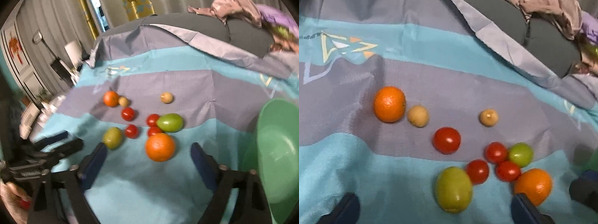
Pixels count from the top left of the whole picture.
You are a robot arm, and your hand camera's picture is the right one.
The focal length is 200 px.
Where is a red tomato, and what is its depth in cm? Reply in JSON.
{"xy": [477, 171], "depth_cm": 20.1}
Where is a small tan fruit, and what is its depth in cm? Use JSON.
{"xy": [418, 116], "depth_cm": 23.1}
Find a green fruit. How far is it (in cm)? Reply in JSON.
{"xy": [454, 189], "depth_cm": 16.9}
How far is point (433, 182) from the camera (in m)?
0.201
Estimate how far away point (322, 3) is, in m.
0.361
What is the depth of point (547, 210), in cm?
19.9
